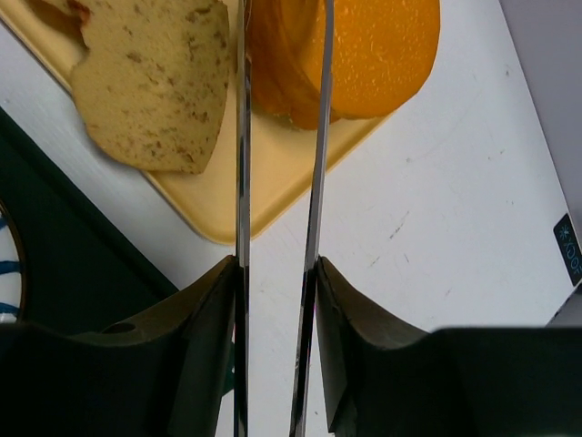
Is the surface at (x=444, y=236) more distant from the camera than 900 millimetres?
No.
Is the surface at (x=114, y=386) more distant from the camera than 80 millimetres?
No.
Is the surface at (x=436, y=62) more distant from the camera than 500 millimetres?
No.
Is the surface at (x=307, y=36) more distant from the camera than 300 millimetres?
No.
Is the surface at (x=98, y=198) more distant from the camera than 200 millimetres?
Yes.
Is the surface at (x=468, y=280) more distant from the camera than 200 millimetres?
Yes.
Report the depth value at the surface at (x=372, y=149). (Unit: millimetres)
318 millimetres.
